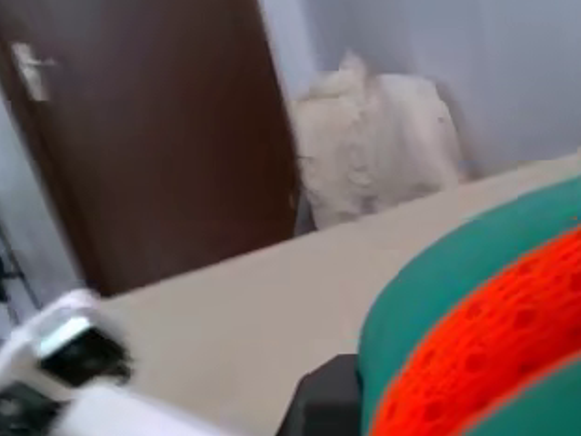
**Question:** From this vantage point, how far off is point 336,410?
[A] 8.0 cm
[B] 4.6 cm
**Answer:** A

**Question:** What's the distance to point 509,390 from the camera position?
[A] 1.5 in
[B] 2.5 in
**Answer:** B

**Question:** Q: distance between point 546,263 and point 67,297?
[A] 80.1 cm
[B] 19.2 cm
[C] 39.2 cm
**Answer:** C

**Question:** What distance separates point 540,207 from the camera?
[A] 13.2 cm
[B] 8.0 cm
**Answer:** B

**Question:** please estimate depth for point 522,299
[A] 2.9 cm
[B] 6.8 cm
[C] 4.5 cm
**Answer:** B

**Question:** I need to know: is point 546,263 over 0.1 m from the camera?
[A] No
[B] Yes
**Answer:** A

